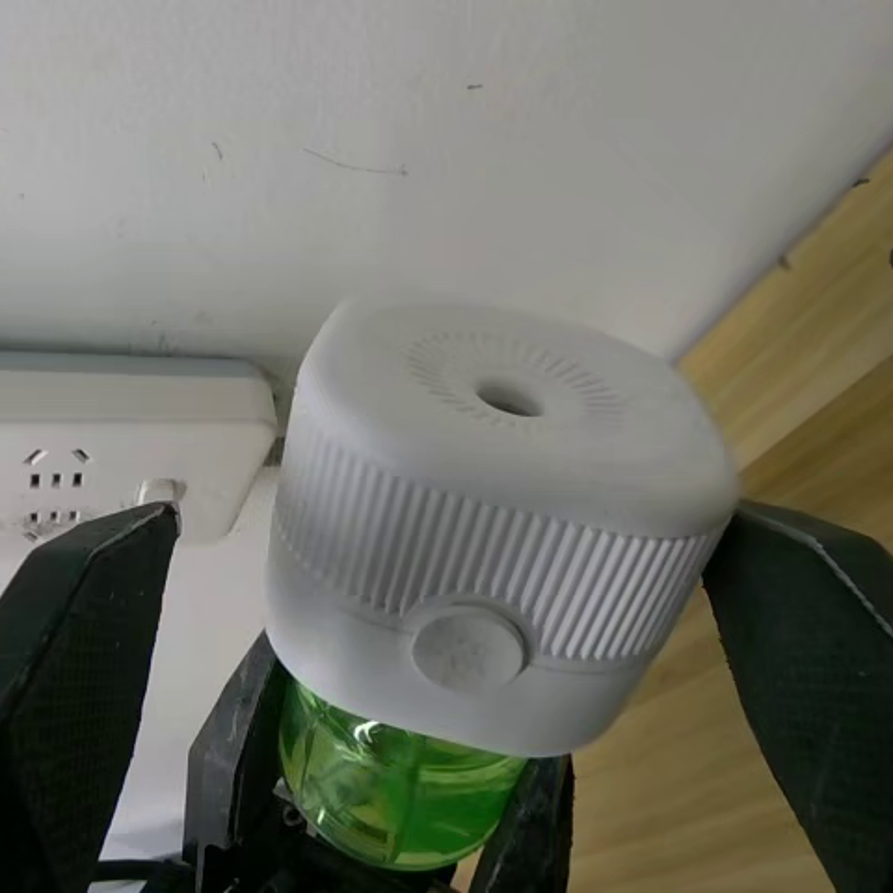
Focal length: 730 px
estimated width of the white mosquito repellent heater (centimeters):
5.2
the white mosquito repellent heater camera range (centimeters):
7.6
